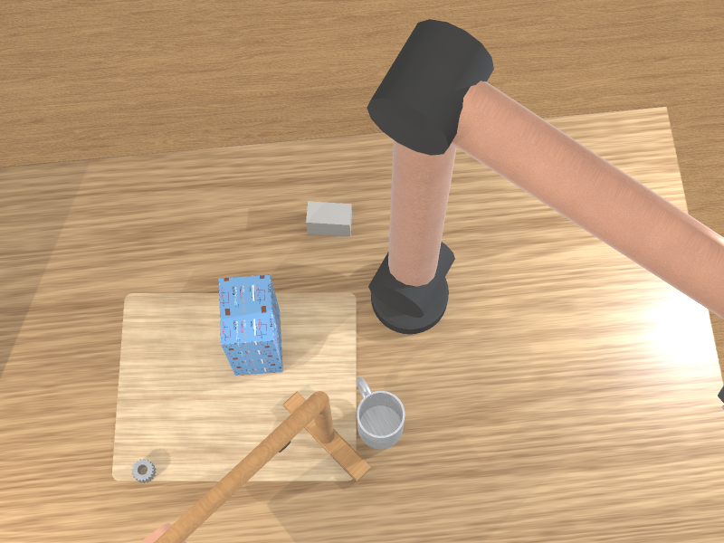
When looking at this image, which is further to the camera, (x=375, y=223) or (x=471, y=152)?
(x=375, y=223)

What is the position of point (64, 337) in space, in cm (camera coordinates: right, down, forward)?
(-45.8, 10.1, 176.2)

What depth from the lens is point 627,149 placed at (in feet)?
6.10

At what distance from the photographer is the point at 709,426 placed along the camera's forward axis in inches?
67.28

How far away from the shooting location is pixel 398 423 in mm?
1710

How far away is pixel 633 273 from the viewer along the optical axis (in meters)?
1.79

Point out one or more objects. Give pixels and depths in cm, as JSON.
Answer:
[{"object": "gear", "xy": [138, 468], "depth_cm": 167.8}, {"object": "mug", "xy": [379, 417], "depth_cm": 171.3}]

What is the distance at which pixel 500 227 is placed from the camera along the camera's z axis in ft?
5.96

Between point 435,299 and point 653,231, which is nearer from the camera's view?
point 653,231

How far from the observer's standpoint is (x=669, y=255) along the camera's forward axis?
1.14 m

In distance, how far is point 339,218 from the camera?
176.9cm

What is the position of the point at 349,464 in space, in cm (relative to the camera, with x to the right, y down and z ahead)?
(-1.8, 28.4, 168.0)

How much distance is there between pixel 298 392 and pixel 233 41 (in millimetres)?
1462

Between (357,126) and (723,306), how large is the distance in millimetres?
1780

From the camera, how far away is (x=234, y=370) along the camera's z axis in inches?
67.28

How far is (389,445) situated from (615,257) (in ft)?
1.53

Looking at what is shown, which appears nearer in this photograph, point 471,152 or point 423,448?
point 471,152

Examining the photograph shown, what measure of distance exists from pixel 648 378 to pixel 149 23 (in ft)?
5.79
